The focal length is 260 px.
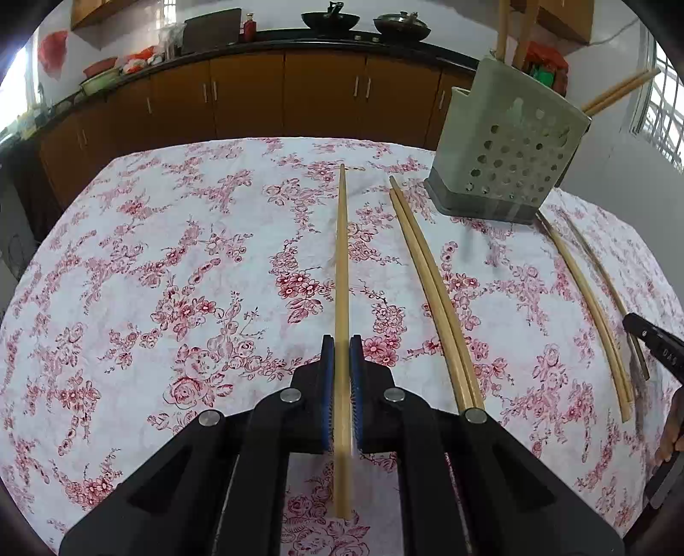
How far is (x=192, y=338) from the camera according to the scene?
0.125m

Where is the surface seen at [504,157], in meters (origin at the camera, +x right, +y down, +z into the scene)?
(0.136, -0.100, 0.173)

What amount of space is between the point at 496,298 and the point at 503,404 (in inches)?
3.00

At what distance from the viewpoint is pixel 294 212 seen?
0.199 metres

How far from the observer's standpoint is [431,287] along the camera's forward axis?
0.158m

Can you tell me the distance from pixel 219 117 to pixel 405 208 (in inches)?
53.92

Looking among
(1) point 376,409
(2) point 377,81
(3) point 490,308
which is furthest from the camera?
(2) point 377,81

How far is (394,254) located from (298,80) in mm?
1259

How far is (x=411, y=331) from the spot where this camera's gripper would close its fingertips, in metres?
0.042

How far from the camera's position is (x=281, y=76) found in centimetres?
97.0

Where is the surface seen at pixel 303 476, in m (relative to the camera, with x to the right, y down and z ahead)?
(-0.016, 0.087, 0.091)

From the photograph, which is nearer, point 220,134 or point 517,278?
point 517,278

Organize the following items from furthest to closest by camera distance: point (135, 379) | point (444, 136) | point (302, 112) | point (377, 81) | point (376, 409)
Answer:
point (302, 112) → point (377, 81) → point (444, 136) → point (135, 379) → point (376, 409)

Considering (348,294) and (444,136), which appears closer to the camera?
(348,294)

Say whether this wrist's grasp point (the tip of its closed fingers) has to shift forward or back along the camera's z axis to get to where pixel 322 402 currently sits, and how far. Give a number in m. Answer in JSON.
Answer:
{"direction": "back", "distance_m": 0.054}

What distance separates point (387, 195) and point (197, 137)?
1.443 metres

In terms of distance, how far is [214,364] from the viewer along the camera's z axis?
0.119 meters

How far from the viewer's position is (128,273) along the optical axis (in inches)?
5.71

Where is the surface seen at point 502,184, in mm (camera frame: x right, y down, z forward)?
(146, -84, 195)

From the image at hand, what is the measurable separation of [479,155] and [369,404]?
0.197 meters

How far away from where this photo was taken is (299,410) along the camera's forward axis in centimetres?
7.3

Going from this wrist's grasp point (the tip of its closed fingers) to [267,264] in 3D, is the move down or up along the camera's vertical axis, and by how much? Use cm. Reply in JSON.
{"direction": "up", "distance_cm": 4.3}

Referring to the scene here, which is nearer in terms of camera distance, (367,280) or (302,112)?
(367,280)

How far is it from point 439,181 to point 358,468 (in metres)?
0.230

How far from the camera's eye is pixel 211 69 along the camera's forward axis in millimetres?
878

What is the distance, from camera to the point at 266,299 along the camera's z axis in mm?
147

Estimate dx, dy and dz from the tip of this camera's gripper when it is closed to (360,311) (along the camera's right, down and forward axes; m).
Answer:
(0.011, -0.016, 0.018)
